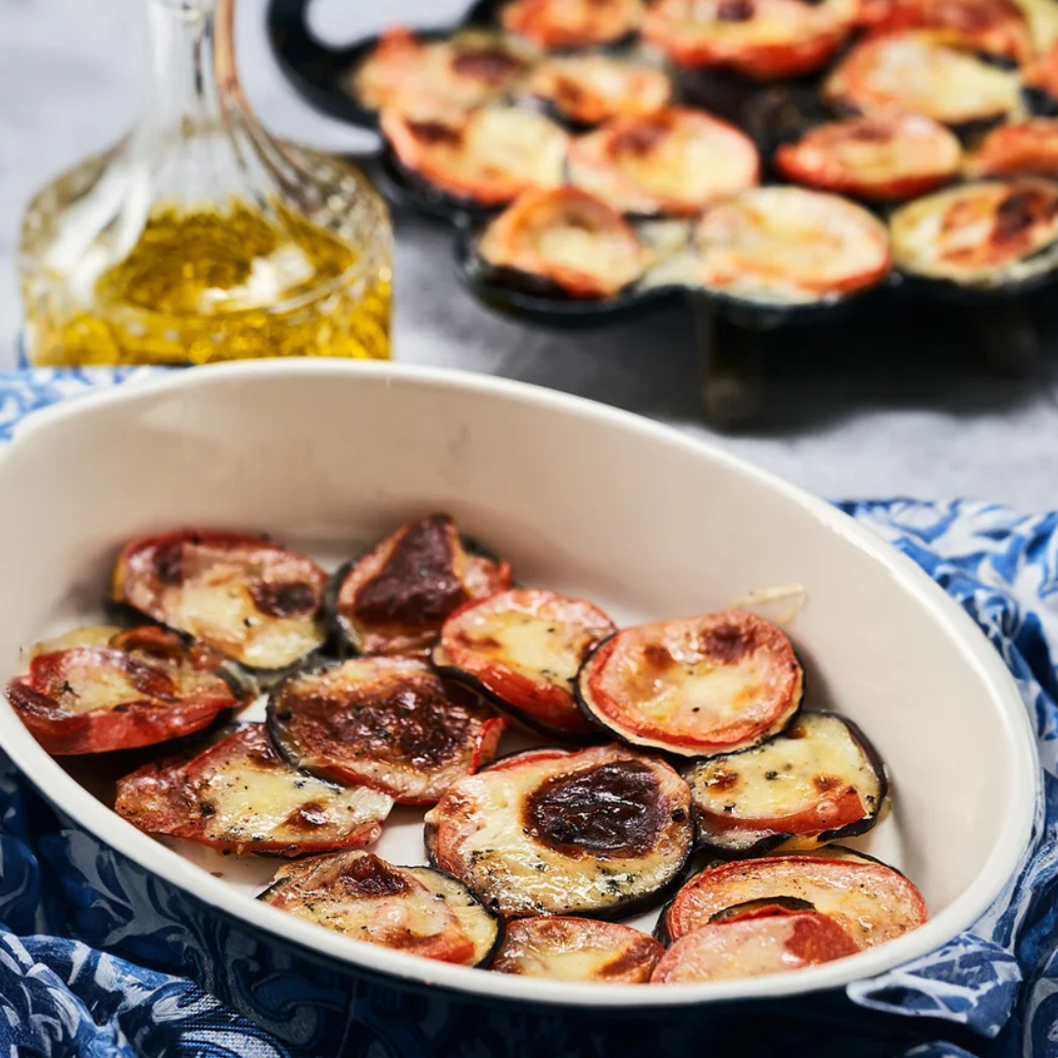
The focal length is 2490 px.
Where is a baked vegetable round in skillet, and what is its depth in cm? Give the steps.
Location: (250, 802)
Edge pixels: (119, 788), (387, 815)
Apparent span = √((387 − 119)² + (815 − 788)²) = 269 px
Actual span ≈ 6.7 cm
Depth = focal length × actual span / apparent span = 2490 × 6.7 / 269 = 62.0 cm
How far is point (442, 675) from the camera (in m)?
0.660
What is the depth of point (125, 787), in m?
0.616
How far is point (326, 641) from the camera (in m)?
0.689
